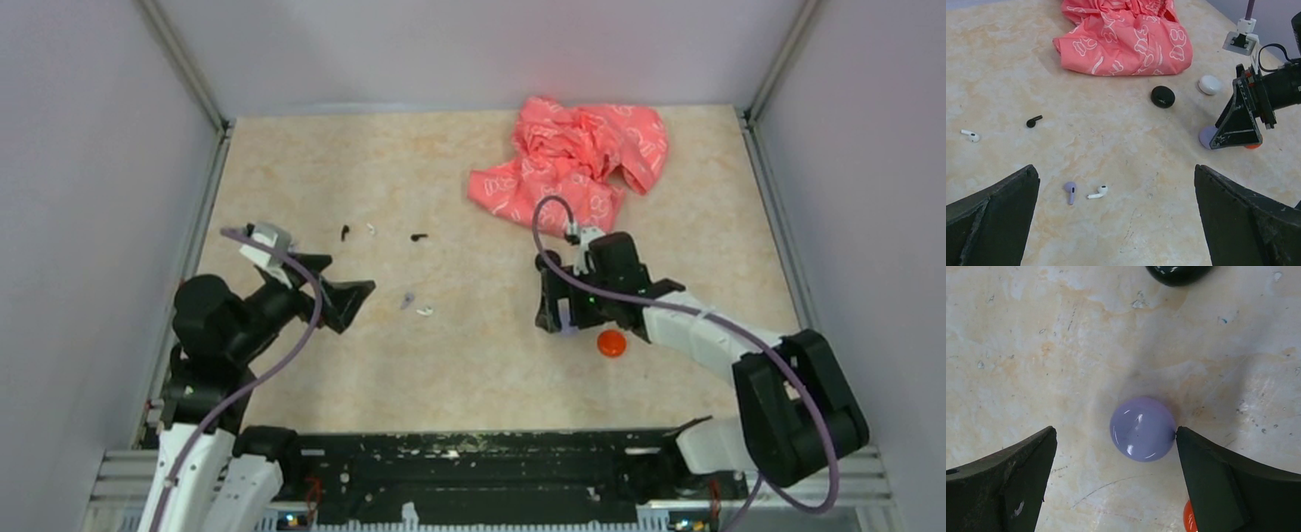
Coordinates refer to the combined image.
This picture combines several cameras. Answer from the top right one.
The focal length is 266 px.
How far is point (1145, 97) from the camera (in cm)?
52.9
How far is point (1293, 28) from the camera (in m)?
0.342
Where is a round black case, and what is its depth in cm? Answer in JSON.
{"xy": [1163, 96], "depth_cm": 51.6}
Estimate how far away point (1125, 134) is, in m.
0.468
